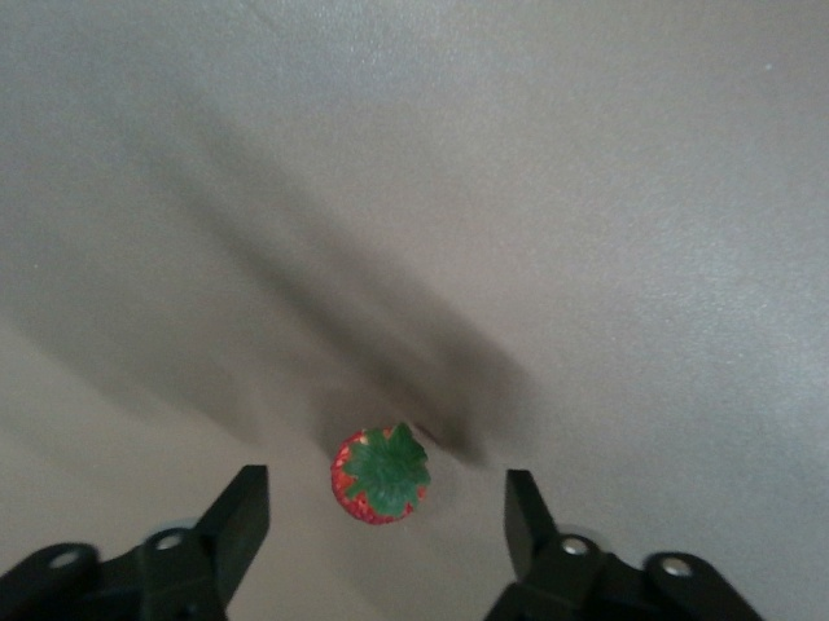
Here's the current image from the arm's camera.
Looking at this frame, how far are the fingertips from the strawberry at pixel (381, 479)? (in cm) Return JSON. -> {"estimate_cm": 1.1}
